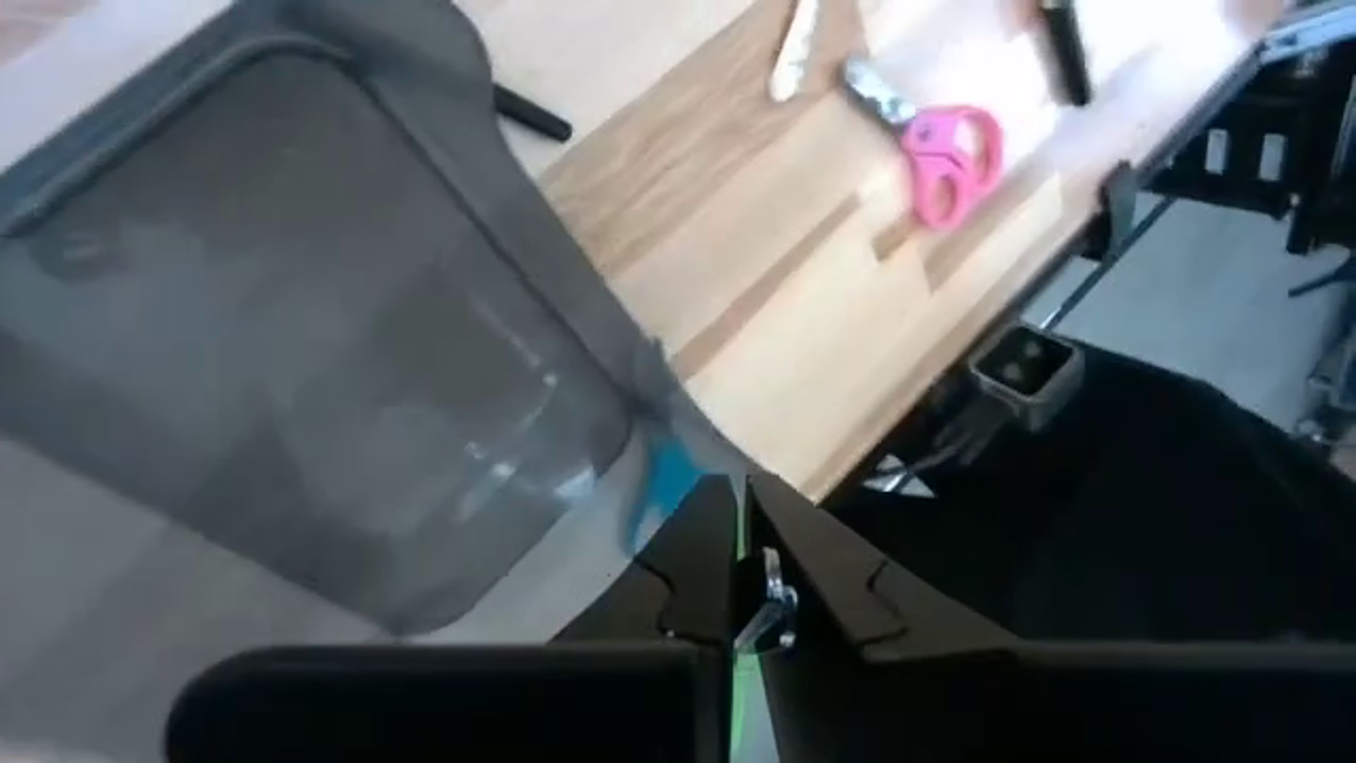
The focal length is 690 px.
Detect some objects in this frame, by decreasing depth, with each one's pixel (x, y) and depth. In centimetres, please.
pink scissors: [950, 183], 32.7 cm
black marker: [1066, 43], 32.6 cm
white utility knife: [795, 51], 24.6 cm
black marker: [511, 104], 19.7 cm

